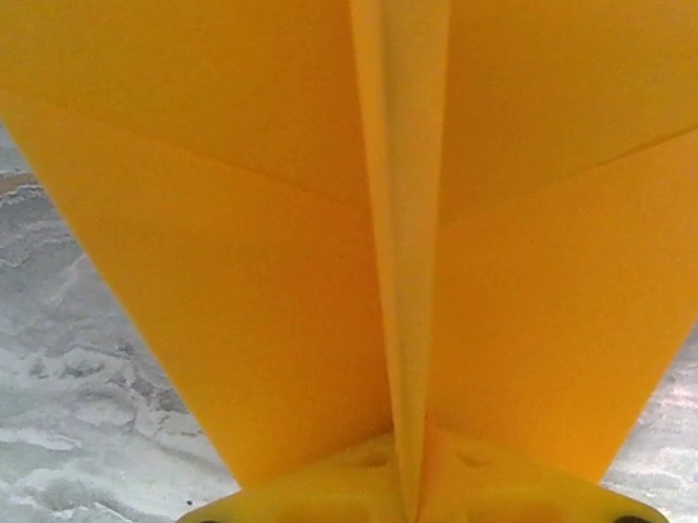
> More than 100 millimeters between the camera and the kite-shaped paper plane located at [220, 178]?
No
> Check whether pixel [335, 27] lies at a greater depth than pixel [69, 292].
No
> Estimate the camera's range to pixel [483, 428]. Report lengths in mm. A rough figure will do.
It's about 86 millimeters away.
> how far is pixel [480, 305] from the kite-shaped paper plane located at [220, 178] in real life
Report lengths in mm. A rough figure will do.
The distance is about 38 millimeters.
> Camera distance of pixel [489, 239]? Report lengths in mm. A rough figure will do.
About 75 millimeters.
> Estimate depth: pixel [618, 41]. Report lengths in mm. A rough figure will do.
67 millimeters, roughly.
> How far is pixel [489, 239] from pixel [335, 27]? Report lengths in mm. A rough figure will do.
They're about 33 millimeters apart.
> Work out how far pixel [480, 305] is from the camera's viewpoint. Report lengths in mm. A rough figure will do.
78 millimeters or so.
